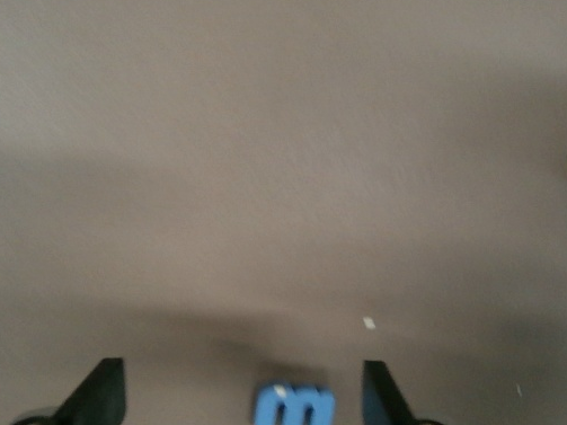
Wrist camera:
- Depth to the spot at pixel (275, 227), please. (in cm) Answer in a sentence.
- By my estimate, the spot at pixel (275, 227) is 20.1 cm from the camera.
- Find the depth of the spot at pixel (134, 334). (in cm) Answer in a sentence.
- The picture puts the spot at pixel (134, 334) at a depth of 19.4 cm.
- Taking depth into account, what's the distance between the spot at pixel (275, 227) and the spot at pixel (134, 334)? (in cm) Answer in a sentence.
- The vector from the spot at pixel (275, 227) to the spot at pixel (134, 334) has a length of 8.0 cm.
